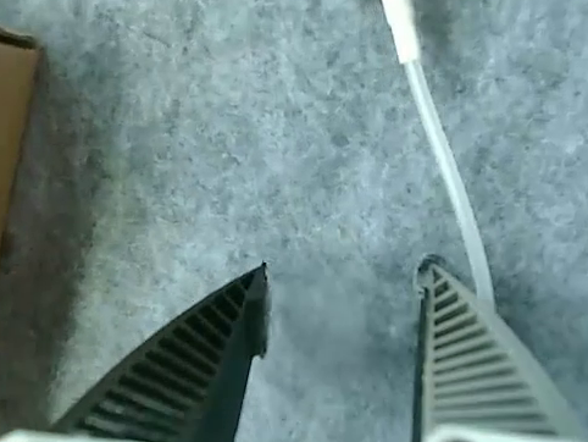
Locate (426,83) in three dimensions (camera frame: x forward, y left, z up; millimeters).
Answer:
(115, -28, 29)

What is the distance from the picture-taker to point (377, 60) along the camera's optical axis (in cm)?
11.6

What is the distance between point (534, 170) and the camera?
114 mm

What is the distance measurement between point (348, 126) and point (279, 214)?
0.081 ft

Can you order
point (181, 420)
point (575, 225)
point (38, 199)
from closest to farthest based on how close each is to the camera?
point (181, 420)
point (575, 225)
point (38, 199)

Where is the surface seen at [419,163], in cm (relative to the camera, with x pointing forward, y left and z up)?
(11.8, -2.7, 1.2)

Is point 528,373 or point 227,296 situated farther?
point 227,296

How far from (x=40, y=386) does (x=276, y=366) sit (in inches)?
2.49

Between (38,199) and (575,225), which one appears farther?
(38,199)

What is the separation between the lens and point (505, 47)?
0.111 meters

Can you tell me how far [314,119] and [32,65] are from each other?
0.067 meters

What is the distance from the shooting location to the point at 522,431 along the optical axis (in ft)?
0.269

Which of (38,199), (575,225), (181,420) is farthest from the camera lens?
(38,199)

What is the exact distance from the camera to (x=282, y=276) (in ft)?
0.416

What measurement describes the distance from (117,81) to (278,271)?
5.8 centimetres

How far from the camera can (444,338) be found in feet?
0.342

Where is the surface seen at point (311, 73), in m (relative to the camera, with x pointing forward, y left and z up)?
(0.118, -0.004, 0.032)

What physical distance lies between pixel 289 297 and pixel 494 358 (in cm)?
4.7

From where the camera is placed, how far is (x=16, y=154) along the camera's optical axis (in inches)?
5.22

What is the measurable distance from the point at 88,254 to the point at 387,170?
0.075 meters

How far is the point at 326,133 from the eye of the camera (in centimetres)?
12.0

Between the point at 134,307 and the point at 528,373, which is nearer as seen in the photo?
the point at 528,373

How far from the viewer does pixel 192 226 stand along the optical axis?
0.129 m
